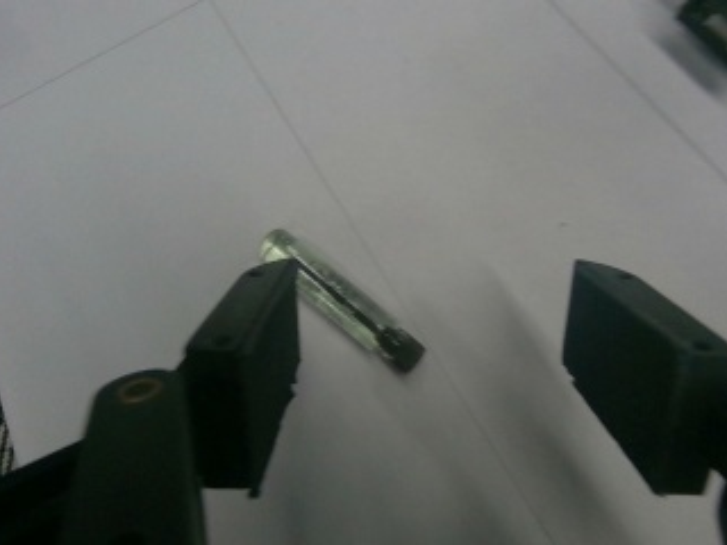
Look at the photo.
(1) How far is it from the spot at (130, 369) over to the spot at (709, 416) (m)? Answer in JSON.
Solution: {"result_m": 0.131}
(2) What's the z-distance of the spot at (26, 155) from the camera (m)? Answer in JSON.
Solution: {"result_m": 0.164}
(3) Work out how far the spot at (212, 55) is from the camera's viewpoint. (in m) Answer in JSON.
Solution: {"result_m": 0.167}
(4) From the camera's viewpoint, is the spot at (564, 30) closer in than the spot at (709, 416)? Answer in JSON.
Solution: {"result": false}
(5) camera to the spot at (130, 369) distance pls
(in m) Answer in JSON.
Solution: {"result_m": 0.136}
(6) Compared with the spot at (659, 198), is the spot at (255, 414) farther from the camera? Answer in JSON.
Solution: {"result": false}
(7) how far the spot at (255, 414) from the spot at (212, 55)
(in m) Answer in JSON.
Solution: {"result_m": 0.137}
